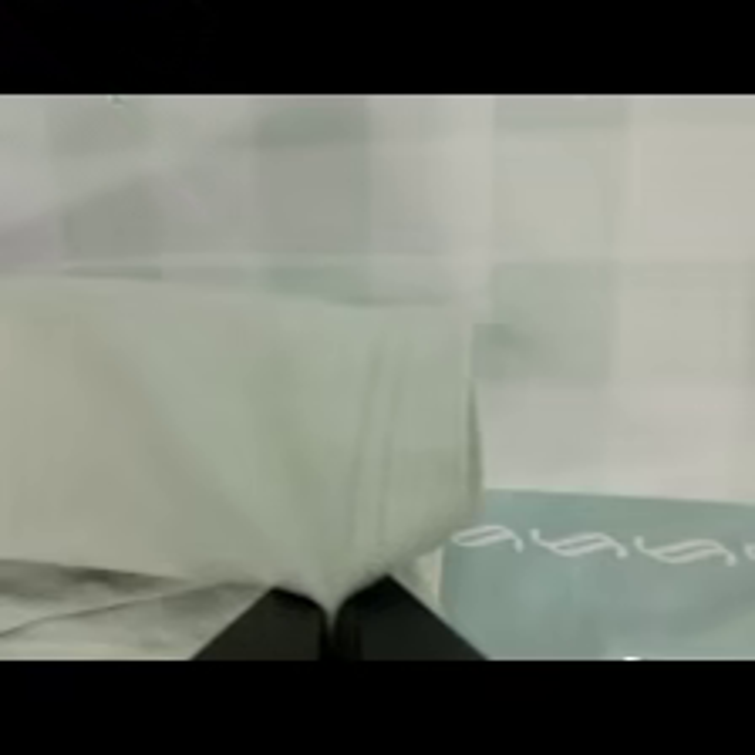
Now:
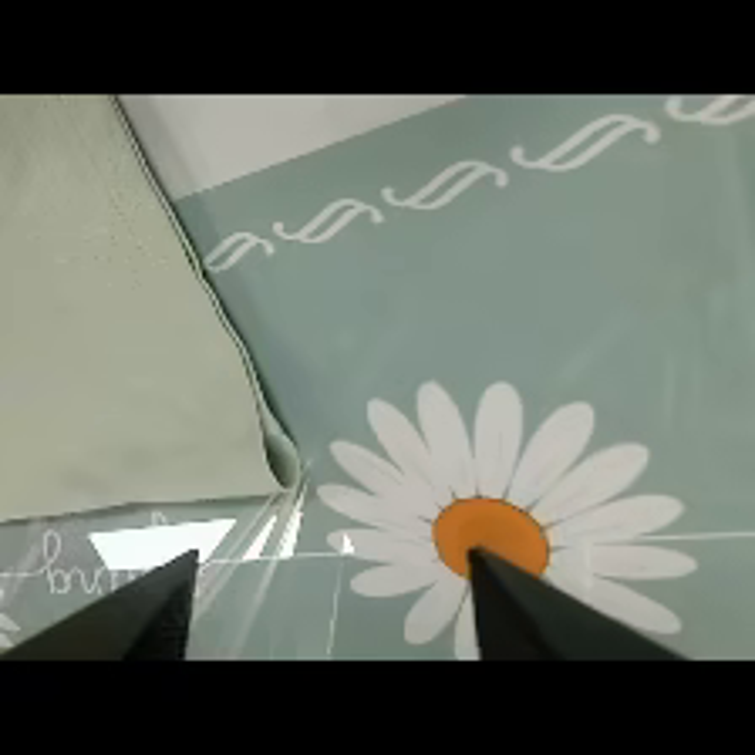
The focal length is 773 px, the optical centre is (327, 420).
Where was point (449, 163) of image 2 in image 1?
out of view
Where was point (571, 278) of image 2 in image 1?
out of view
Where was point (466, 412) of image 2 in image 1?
out of view
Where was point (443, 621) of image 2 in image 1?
out of view
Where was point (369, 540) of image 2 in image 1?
out of view
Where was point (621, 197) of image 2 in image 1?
out of view
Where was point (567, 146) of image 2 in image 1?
out of view
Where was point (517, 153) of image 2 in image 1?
out of view
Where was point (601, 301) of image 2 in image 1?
out of view
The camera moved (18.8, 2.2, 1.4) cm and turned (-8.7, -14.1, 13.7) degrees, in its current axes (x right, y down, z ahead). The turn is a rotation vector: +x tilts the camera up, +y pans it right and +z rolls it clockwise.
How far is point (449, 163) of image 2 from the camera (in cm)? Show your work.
Same point in image 1: out of view, so can't triangulate
Estimated depth ≈ 20.0 cm
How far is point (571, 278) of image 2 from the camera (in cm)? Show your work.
Same point in image 1: out of view, so can't triangulate
Estimated depth ≈ 20.5 cm
